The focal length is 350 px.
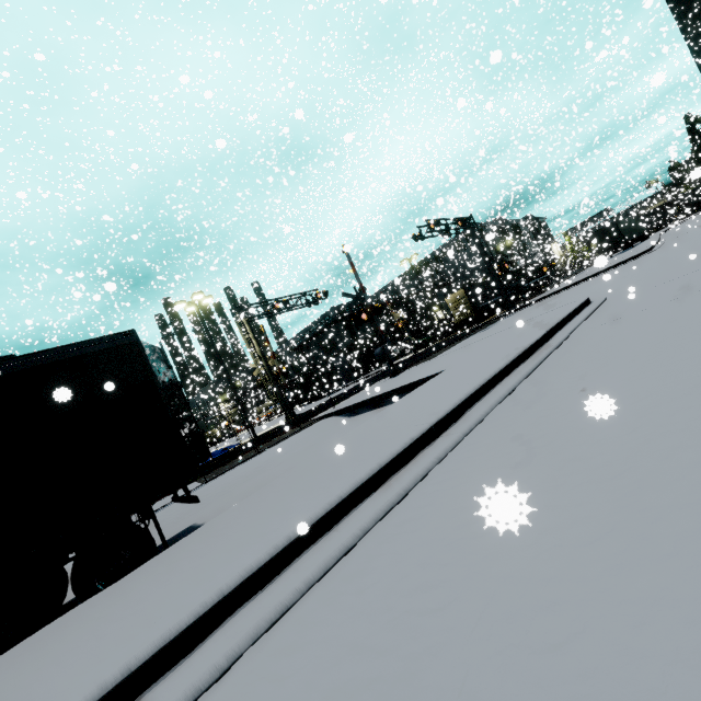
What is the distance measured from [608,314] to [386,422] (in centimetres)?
592

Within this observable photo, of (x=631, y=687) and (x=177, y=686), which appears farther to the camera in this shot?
(x=177, y=686)

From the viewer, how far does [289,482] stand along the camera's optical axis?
528 cm

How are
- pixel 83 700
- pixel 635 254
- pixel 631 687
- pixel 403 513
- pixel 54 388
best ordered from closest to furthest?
1. pixel 631 687
2. pixel 83 700
3. pixel 403 513
4. pixel 54 388
5. pixel 635 254

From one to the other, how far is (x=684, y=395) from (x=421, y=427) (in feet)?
8.55

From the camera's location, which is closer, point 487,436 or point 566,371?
point 487,436

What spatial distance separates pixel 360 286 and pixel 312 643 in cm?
1729

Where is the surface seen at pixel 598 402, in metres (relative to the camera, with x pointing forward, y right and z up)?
(2.09, 1.48, -0.31)

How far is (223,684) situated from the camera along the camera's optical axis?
2102 millimetres

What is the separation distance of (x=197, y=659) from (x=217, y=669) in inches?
10.1

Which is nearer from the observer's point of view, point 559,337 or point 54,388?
point 54,388

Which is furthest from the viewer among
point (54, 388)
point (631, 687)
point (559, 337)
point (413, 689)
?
point (559, 337)

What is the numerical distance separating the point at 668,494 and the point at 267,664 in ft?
8.14

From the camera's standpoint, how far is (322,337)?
54.2 m

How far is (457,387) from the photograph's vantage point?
21.2 ft

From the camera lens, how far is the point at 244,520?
4.39 m

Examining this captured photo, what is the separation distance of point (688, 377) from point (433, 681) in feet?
10.9

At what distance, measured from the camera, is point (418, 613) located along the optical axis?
190 cm

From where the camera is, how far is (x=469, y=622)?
1700 millimetres

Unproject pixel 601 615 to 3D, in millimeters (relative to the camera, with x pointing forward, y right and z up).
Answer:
(1436, 1030, -1083)

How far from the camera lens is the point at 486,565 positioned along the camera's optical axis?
6.63 ft

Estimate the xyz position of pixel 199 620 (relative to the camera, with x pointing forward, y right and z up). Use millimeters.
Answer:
(2521, -1083, -1942)

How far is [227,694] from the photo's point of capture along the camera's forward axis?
201cm
